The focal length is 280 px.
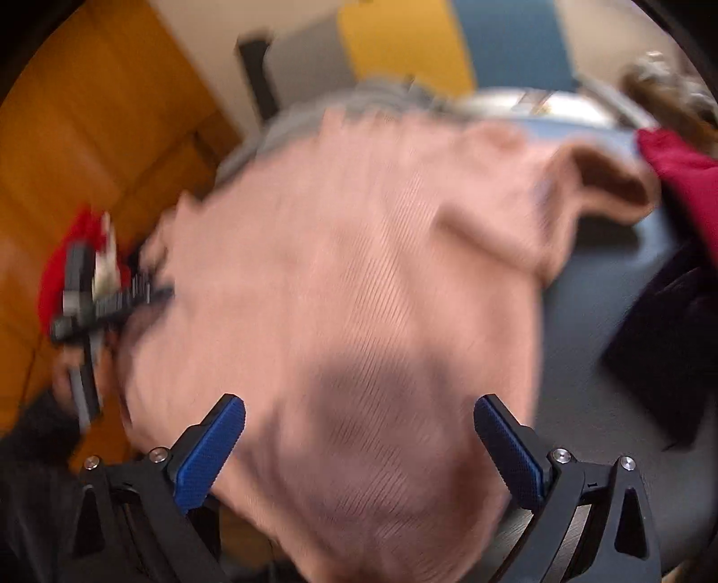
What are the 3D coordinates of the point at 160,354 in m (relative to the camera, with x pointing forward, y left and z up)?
(0.253, 0.224, -0.044)

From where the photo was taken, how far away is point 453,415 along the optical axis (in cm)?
13.5

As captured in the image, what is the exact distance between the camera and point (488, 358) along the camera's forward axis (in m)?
0.143

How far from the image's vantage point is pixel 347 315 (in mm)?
185

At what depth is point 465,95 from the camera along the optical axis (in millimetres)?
635

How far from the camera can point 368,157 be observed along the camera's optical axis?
0.297m

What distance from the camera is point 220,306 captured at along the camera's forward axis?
9.67 inches

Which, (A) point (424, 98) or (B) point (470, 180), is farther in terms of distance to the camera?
(A) point (424, 98)

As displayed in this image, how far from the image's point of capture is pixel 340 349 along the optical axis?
0.174 m

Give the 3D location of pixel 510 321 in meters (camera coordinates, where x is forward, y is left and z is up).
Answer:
(0.148, -0.090, -0.004)

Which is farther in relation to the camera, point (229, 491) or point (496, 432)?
point (229, 491)

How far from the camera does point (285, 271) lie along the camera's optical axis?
9.14 inches

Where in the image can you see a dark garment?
(664,341)

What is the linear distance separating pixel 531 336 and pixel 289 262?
0.197 meters

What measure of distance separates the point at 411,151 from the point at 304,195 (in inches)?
5.24

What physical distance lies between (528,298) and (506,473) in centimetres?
11.5

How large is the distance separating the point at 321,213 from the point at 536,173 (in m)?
0.214

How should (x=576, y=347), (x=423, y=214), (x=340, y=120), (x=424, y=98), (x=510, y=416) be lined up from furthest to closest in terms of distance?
(x=424, y=98) > (x=340, y=120) > (x=423, y=214) > (x=576, y=347) > (x=510, y=416)
